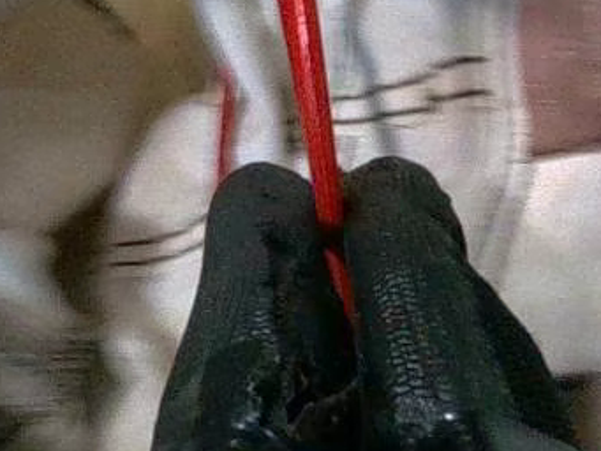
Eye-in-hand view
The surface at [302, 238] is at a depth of 8.0 centimeters.
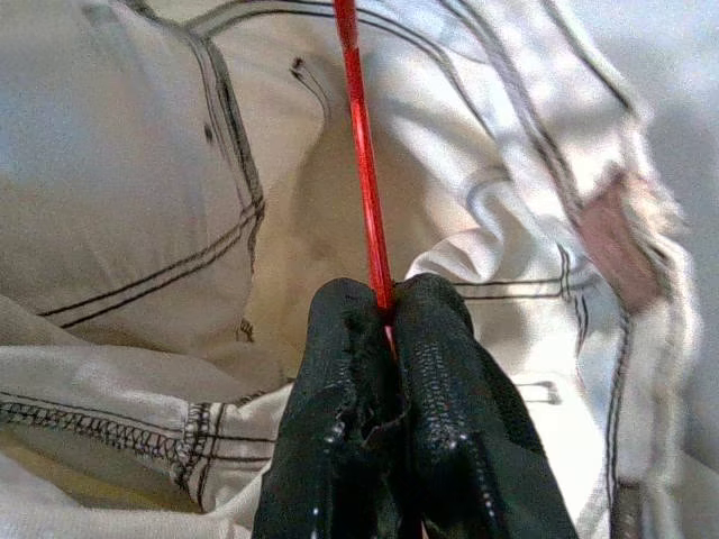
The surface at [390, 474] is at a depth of 6.0 centimeters.
